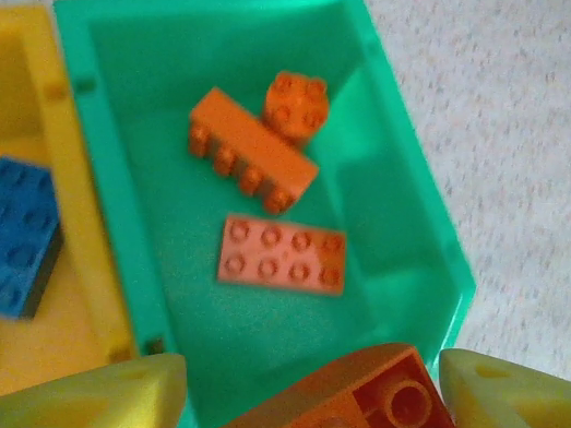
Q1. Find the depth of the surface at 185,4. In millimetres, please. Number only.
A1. 159

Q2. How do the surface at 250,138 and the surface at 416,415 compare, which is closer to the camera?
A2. surface at 416,415

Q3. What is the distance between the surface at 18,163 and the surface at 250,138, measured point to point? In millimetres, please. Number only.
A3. 99

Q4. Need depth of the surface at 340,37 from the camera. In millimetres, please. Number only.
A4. 186

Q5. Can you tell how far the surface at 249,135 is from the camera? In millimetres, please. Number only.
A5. 200

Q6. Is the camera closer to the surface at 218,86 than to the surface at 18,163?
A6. no

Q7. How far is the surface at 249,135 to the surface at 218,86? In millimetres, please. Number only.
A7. 36

